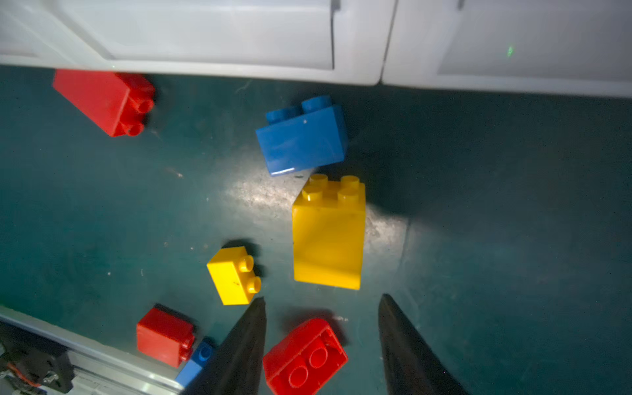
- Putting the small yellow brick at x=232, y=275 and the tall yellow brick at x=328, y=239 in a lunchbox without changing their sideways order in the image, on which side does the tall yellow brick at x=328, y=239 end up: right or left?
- right
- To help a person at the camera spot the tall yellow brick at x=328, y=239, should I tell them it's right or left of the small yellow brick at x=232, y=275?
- right
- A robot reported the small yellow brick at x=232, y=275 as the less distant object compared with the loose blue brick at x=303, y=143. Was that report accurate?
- no
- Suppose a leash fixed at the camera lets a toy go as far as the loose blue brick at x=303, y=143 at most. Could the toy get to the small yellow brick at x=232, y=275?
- no
